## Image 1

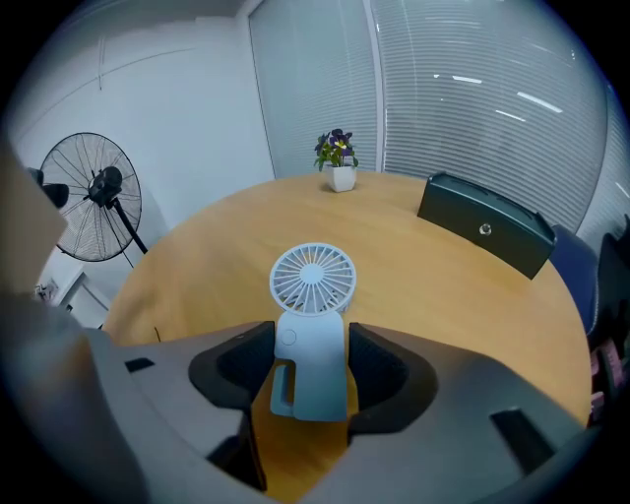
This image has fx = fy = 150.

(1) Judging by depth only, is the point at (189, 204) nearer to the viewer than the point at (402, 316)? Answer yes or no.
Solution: no
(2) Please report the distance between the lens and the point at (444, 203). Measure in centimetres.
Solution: 20.5 cm
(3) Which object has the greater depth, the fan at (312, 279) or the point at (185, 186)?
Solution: the point at (185, 186)
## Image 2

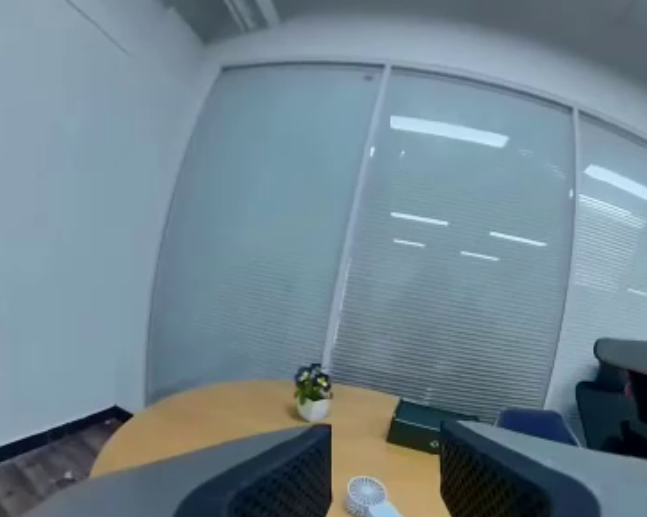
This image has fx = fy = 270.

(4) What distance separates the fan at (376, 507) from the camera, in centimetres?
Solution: 34.0 cm
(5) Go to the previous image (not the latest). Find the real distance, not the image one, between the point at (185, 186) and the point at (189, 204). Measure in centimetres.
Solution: 18.4 cm
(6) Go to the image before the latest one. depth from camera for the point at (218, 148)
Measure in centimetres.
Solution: 114.8 cm
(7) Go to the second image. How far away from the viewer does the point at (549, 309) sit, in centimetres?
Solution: 97.9 cm
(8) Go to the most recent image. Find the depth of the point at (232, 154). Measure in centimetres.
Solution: 161.8 cm
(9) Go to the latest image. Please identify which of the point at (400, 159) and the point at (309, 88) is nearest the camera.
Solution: the point at (400, 159)
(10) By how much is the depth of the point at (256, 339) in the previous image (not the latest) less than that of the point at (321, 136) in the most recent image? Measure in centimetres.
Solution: 138.4 cm
